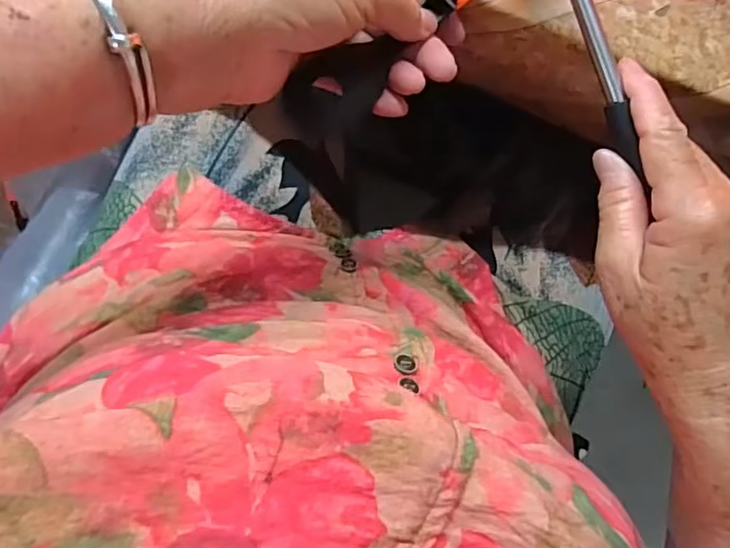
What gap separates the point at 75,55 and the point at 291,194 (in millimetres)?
257

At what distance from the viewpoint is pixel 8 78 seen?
18.9cm

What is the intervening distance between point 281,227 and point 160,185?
3.38 inches

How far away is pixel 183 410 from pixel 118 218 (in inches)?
10.55

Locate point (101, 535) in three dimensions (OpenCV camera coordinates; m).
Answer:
(-0.071, 0.070, 0.185)

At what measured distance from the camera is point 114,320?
0.38 meters

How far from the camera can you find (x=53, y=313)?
0.40 metres

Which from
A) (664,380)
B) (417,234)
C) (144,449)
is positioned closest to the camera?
(144,449)

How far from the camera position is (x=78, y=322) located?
15.29 inches

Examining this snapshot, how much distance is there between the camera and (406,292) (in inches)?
15.00

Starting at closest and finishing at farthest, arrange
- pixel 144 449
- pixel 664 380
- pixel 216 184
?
pixel 144 449 → pixel 664 380 → pixel 216 184

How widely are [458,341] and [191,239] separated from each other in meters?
0.19

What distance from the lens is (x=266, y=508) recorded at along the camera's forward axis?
210mm

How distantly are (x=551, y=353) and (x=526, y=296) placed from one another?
0.150 feet

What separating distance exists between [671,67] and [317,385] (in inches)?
9.54

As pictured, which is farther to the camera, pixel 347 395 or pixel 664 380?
pixel 664 380

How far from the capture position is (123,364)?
0.24 m

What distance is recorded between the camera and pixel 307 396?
0.22 meters

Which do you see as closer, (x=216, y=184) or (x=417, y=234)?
(x=216, y=184)

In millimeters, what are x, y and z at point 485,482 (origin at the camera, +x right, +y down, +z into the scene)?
(44, 74, 225)

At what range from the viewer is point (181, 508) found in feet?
0.65

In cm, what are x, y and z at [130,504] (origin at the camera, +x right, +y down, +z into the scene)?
(-6.6, 6.5, 19.3)

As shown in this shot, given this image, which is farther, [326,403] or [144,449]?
[326,403]
